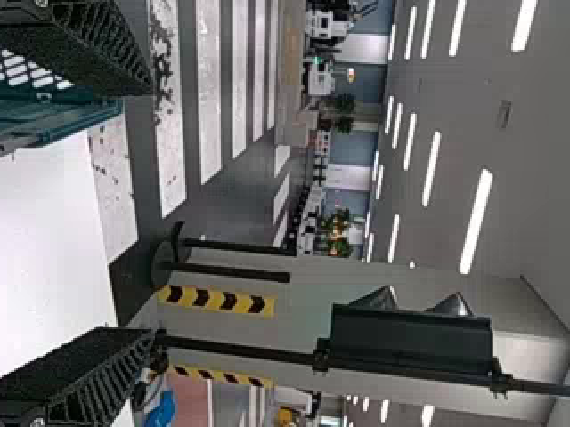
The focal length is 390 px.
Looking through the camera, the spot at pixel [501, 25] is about 3956 mm away.
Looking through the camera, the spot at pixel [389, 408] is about 7380 mm away.
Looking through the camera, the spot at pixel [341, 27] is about 8852 mm away.
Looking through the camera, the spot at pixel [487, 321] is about 1683 mm away.
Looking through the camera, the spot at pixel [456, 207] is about 4806 mm away.
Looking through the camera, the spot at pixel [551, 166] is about 2758 mm away.
